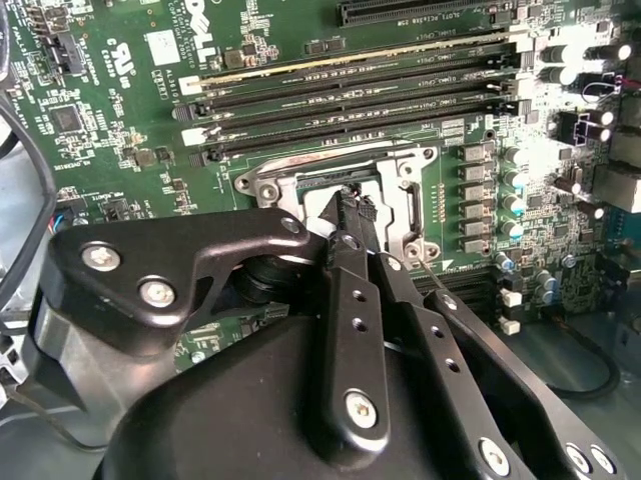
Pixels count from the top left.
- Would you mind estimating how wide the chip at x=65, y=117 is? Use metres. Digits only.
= 0.012
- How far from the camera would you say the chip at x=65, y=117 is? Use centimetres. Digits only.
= 18.1
